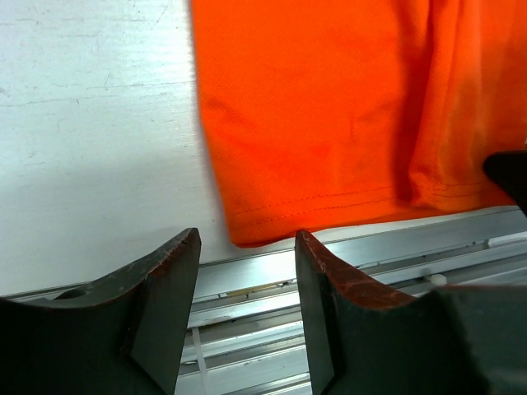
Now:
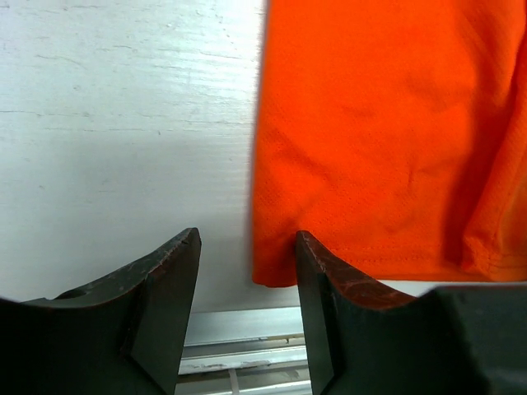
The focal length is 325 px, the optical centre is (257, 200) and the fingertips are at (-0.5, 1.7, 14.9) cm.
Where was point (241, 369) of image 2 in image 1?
[204, 326]
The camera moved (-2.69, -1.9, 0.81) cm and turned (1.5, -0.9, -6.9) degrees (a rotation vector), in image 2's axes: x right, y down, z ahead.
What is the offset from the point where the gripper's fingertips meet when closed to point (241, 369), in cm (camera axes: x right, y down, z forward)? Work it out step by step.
Same point in image 1: (204, 326)
Lens distortion: small
Without the rotation = (204, 326) rotated by (-1.5, 0.9, 6.9) degrees = (193, 328)
Shift in x = 193 - 241 = -48 px
Pixels from centre = 193 - 257 = -64 px
Depth = (focal length * move right - pixels from centre * move ahead) / shift = (325 * (-2.69) - (-64) * 0.81) / (-48) = (-874.25 - (-51.84)) / (-48) = -822.41 / (-48) = 17.1 cm
Right of the camera = (x - centre x) * depth / focal length = (241 - 257) * 17.1 / 325 = -0.8 cm
Down from the camera = (y - centre y) * depth / focal length = (369 - 200) * 17.1 / 325 = 8.9 cm
From the fingertips = (right, down, depth) - fingertips = (-0.8, 8.9, 17.1) - (-0.5, 1.7, 14.9) = (-0.3, 7.2, 2.2) cm
Would the fingertips close on that exact spot? no
